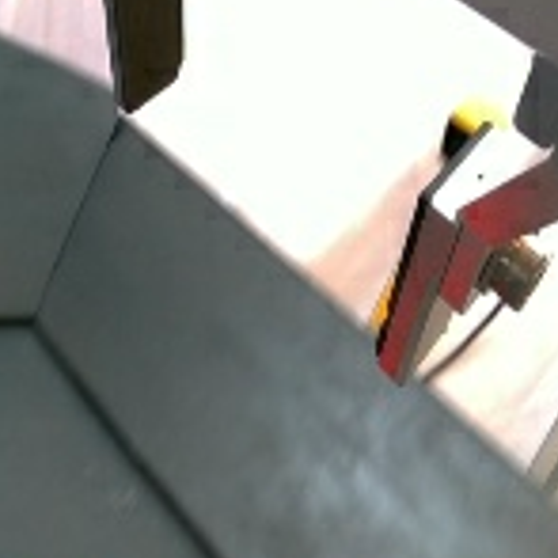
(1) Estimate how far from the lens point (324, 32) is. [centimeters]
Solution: 65.4 cm
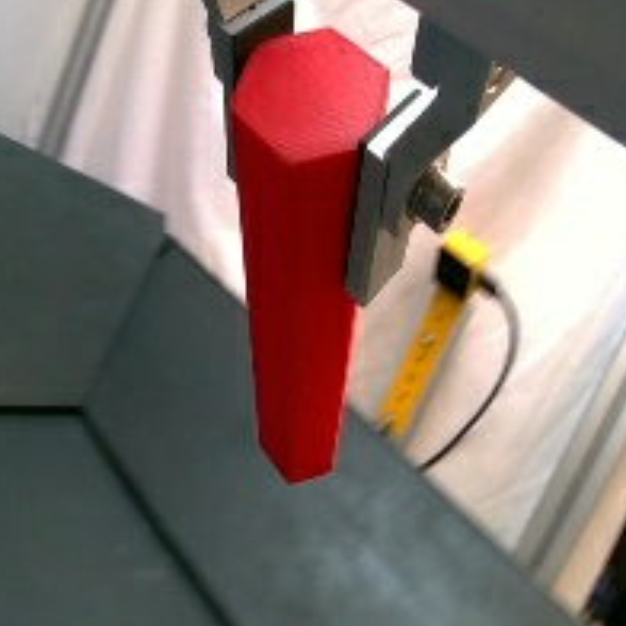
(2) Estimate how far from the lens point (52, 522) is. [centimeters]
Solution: 38.6 cm
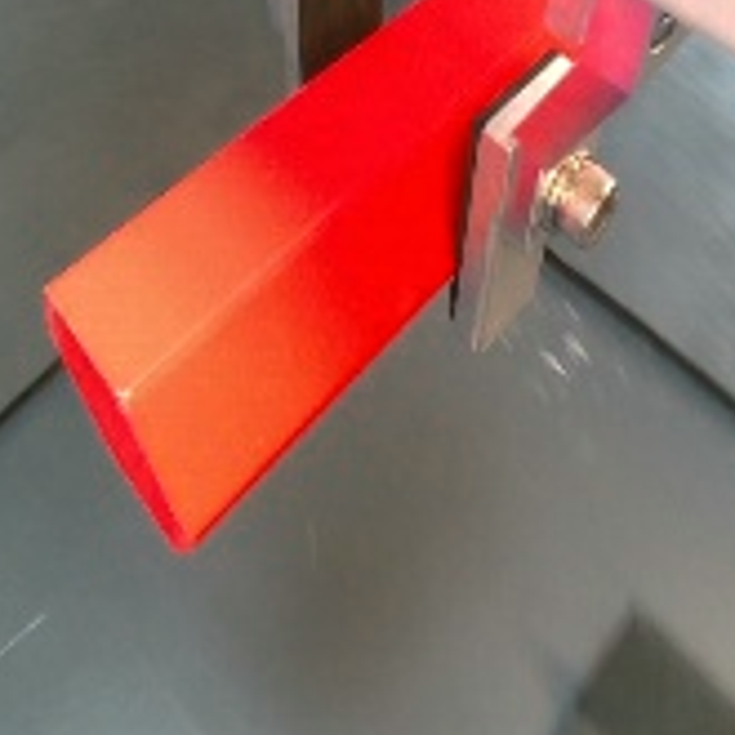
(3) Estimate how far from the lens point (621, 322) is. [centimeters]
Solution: 36.5 cm
